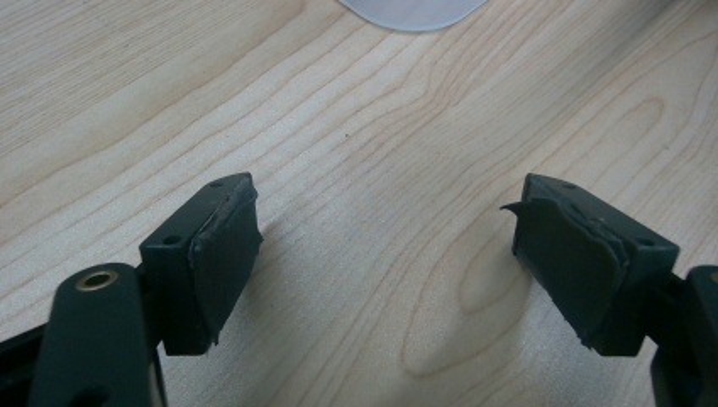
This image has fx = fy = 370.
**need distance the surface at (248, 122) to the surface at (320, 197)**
0.038 m

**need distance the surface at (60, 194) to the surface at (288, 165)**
0.069 m

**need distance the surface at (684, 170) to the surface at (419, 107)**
0.086 m

